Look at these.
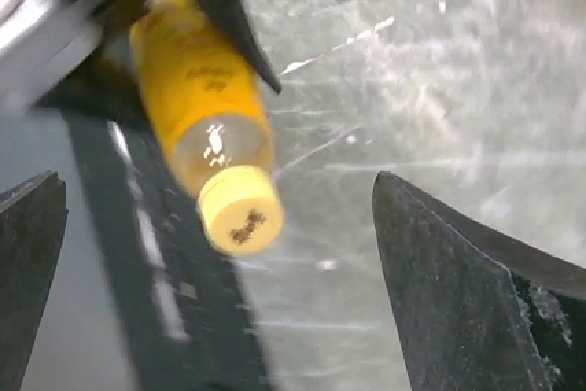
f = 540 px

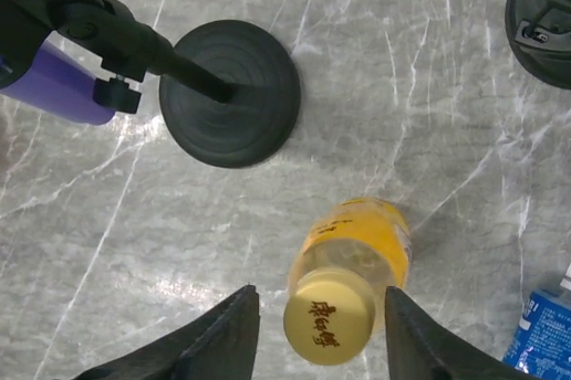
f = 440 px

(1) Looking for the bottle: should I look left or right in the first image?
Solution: Left.
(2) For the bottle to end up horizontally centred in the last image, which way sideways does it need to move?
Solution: Left.
